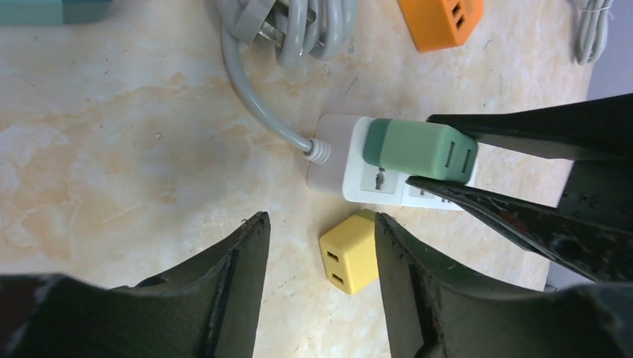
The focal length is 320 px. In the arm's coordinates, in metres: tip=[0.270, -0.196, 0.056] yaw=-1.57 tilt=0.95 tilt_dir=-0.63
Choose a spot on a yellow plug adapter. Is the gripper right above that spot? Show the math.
Yellow plug adapter: at (348, 242)
Spot straight below the gripper: (272, 203)
Error right in the image: about 0.040 m
Error up in the image: about -0.027 m
Image right, in the arm's axes = (cos(yaw), sin(yaw)) = (cos(-1.57), sin(-1.57)) = (0.001, -1.000)
Image up, in the arm's axes = (-sin(yaw), cos(yaw)) = (1.000, 0.001)
Move = error right * image right + error up * image up = 0.040 * (0.001, -1.000) + (-0.027) * (1.000, 0.001) = (-0.027, -0.040) m
Goal = tip + move = (0.270, -0.196) + (-0.027, -0.040) = (0.243, -0.236) m
Length of the move = sqrt((-0.027)^2 + (-0.040)^2) = 0.048 m
Lined up (within 0.02 m)? 0.048 >= 0.02, so no
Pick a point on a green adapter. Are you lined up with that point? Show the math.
Green adapter: at (418, 148)
Spot straight below the gripper: (272, 203)
Error right in the image: about 0.040 m
Error up in the image: about 0.033 m
Image right, in the arm's axes = (cos(yaw), sin(yaw)) = (cos(-1.57), sin(-1.57)) = (0.001, -1.000)
Image up, in the arm's axes = (-sin(yaw), cos(yaw)) = (1.000, 0.001)
Move = error right * image right + error up * image up = 0.040 * (0.001, -1.000) + 0.033 * (1.000, 0.001) = (0.033, -0.040) m
Goal = tip + move = (0.270, -0.196) + (0.033, -0.040) = (0.303, -0.236) m
Length of the move = sqrt(0.033^2 + (-0.040)^2) = 0.052 m
Lined up (within 0.02 m)? 0.052 >= 0.02, so no
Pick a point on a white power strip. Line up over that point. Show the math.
White power strip: at (350, 179)
Spot straight below the gripper: (272, 203)
Error right in the image: about 0.031 m
Error up in the image: about 0.015 m
Image right, in the arm's axes = (cos(yaw), sin(yaw)) = (cos(-1.57), sin(-1.57)) = (0.001, -1.000)
Image up, in the arm's axes = (-sin(yaw), cos(yaw)) = (1.000, 0.001)
Move = error right * image right + error up * image up = 0.031 * (0.001, -1.000) + 0.015 * (1.000, 0.001) = (0.015, -0.031) m
Goal = tip + move = (0.270, -0.196) + (0.015, -0.031) = (0.285, -0.227) m
Length of the move = sqrt(0.015^2 + (-0.031)^2) = 0.034 m
Already lined up (within 0.02 m)? 0.034 >= 0.02, so no
